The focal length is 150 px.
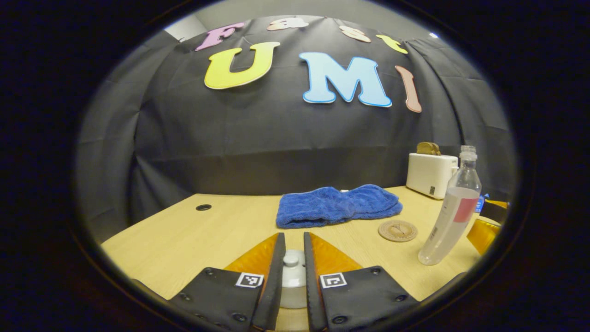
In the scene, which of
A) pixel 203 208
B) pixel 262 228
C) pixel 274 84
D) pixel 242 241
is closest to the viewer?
pixel 242 241

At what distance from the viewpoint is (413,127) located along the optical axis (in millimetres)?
538

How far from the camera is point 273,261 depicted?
78 millimetres

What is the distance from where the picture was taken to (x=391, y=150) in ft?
1.804

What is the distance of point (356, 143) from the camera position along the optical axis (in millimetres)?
548

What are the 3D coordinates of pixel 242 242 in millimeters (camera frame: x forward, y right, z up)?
(271, -111, -180)

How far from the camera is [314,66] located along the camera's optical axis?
19.05 inches

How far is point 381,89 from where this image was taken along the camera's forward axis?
1.644 ft

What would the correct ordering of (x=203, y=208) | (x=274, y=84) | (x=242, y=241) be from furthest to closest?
(x=274, y=84) > (x=203, y=208) > (x=242, y=241)

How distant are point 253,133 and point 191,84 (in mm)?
458

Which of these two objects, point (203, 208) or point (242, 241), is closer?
point (242, 241)

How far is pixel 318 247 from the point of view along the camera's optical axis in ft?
0.329

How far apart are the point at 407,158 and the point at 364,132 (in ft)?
0.953

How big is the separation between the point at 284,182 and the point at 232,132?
295 millimetres

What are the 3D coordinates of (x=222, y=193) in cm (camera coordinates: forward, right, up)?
(56.7, -30.3, -11.4)

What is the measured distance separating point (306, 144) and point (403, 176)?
20.46 inches

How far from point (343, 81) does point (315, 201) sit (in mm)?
560

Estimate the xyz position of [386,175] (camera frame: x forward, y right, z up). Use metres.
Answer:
(0.583, 0.423, -0.032)

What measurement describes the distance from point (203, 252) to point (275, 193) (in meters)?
0.385

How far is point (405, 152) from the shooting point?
558mm

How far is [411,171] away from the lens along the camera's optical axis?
507 millimetres

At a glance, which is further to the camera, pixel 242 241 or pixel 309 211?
pixel 309 211

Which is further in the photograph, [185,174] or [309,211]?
[185,174]
